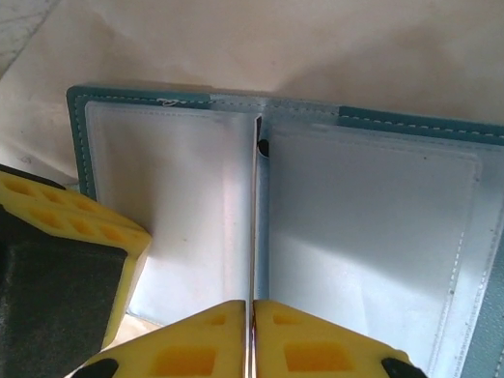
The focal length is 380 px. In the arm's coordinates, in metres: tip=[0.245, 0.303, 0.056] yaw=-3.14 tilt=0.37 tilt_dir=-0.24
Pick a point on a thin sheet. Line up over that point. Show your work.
Thin sheet: at (255, 218)
Where the gripper would land: (294, 234)
Offset right in the picture ≈ -0.014 m
Offset up in the picture ≈ 0.003 m
Picture right, in the arm's axes = (cos(yaw), sin(yaw)) = (cos(-3.14), sin(-3.14)) = (-1.000, -0.002)
Picture up, in the arm's axes = (-sin(yaw), cos(yaw)) = (0.002, -1.000)
Move = offset right · picture right + offset up · picture up = -0.014 · (-1.000, -0.002) + 0.003 · (0.002, -1.000) = (0.014, -0.003) m
Target = tip + move = (0.245, 0.303) + (0.014, -0.003) = (0.259, 0.300) m
Distance to move = √(0.014² + (-0.003)²) = 0.014 m
Lined up before the move (within 0.02 m)? 0.014 < 0.02, so yes
